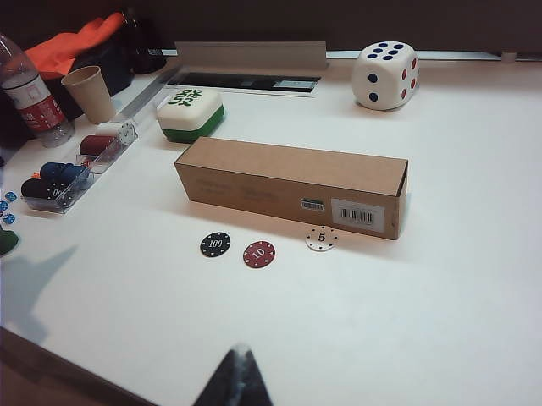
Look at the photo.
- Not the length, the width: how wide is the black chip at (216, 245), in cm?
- 3.9 cm
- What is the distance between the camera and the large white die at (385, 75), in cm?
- 58.8 cm
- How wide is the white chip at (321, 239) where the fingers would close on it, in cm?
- 3.7 cm
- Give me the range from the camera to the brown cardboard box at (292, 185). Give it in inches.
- 17.6 in
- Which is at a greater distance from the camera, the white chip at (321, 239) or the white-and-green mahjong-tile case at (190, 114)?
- the white-and-green mahjong-tile case
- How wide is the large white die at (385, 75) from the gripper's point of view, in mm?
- 108 mm
